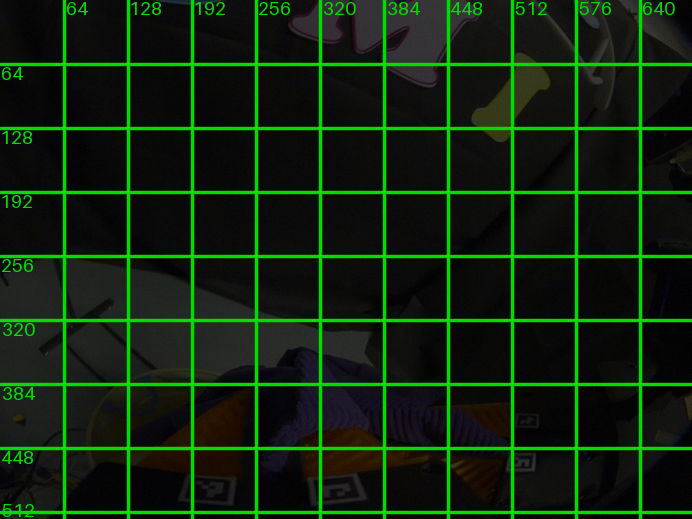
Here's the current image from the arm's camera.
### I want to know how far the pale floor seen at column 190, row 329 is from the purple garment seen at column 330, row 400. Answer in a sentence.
It comes to 101.4 cm.

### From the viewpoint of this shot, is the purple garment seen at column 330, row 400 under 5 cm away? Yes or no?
No

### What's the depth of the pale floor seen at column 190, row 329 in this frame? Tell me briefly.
Around 97.0 cm.

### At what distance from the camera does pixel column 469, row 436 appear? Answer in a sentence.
The camera is 11.5 cm from pixel column 469, row 436.

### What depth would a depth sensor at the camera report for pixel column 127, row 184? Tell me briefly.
66.7 cm, roughly.

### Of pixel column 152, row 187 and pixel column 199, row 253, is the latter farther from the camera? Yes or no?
Yes

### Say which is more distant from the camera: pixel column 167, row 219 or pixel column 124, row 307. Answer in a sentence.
It's pixel column 124, row 307.

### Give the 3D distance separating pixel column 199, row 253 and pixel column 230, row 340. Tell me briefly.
About 36.2 cm.

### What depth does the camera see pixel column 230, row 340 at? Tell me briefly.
Close to 101.7 cm.

